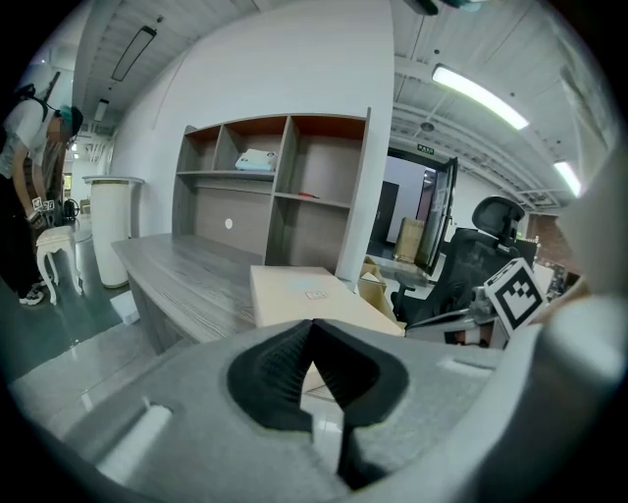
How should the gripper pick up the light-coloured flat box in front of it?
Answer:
Line the jaws up with an edge of the box and close them gently so the box isn't crushed.
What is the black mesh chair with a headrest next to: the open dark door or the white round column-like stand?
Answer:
The open dark door
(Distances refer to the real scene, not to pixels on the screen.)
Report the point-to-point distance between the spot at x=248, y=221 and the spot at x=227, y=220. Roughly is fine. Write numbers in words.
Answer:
thirteen centimetres
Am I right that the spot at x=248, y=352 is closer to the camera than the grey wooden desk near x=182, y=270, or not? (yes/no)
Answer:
yes
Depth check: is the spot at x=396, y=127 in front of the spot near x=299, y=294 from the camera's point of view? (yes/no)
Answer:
no
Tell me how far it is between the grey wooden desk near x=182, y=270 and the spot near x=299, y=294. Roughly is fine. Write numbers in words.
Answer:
thirty-nine centimetres
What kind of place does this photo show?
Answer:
It shows an indoor office or workshop space with white walls and strip lights on the ceiling.
